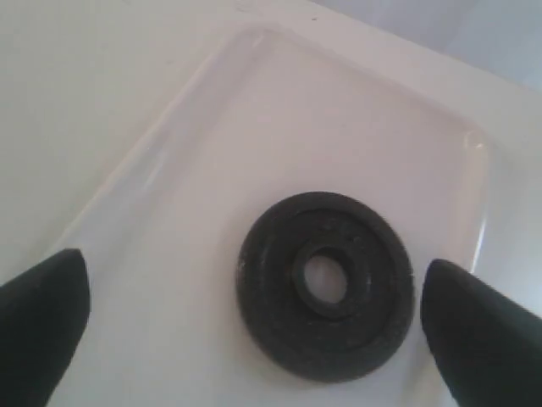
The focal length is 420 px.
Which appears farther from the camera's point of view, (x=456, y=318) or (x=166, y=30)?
(x=166, y=30)

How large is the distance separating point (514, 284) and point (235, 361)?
0.164 m

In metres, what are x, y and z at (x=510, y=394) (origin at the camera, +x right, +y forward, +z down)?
(0.045, 0.078, 0.039)

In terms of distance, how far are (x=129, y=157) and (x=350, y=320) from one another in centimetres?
14.9

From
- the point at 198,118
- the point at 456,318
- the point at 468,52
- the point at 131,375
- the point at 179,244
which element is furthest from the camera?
the point at 468,52

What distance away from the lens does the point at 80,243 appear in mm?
211

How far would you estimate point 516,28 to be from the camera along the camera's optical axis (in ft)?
1.189

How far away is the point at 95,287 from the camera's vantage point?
0.204m

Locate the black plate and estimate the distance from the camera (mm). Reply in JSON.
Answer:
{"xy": [373, 288], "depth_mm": 210}

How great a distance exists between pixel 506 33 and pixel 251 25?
0.229 m

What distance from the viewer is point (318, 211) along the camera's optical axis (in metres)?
0.225

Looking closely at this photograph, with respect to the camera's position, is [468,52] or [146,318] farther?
[468,52]

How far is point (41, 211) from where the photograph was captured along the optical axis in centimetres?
21.9

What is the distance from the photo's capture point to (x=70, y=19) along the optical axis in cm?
28.7

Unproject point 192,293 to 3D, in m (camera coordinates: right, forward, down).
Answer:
(-0.039, 0.210, 0.054)

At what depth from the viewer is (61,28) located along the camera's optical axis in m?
0.282

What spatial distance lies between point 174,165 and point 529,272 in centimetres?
21.6

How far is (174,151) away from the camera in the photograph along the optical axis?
248mm
